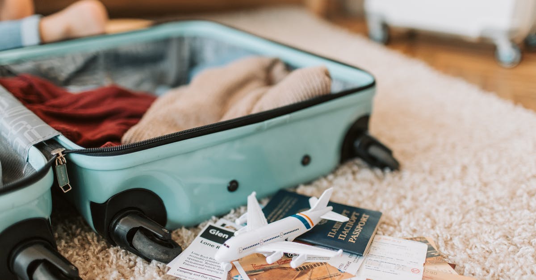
In camera coordinates, the beige knit sweater has a depth of 85.1 cm.
The distance from the camera to the white model airplane is 63.0 cm.
Between the white model airplane at (278,234) and the airplane wing at (298,248), the distance is 2.8 cm.
Of point (323,238) and point (375,181), the more remote from the camera is point (375,181).
From the look of it, the airplane wing at (298,248) is 61.6 cm from the camera.
The straight-line distance between the blue passport cover at (326,228) and the beige knit sweater at (228,95) is 25.9 cm.
Point (463,229) lies at a distance from point (375,181) of about 13.8 cm.
